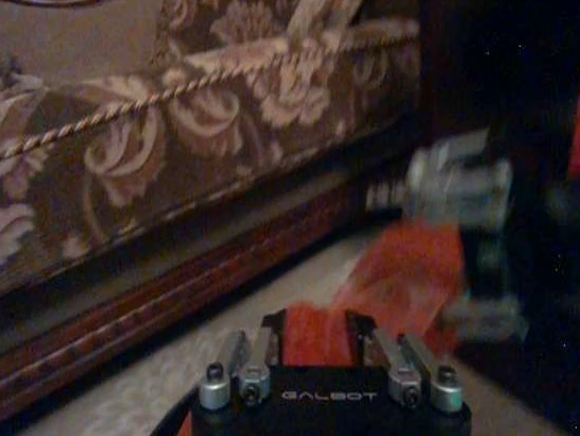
In this image, the depth of the point at (11, 48) is roughly 119 cm.
Relative to the camera, the point at (98, 205) sits at a depth of 59 cm.
Relative to the camera, the point at (26, 168) sits at a depth of 54 cm.
The vector from the point at (26, 168) to the point at (279, 20) has a length of 110 cm.
Judging by eye, the point at (279, 20) is 141 cm from the camera.
The nearer to the camera, of the point at (321, 282) and the point at (47, 10), is the point at (321, 282).
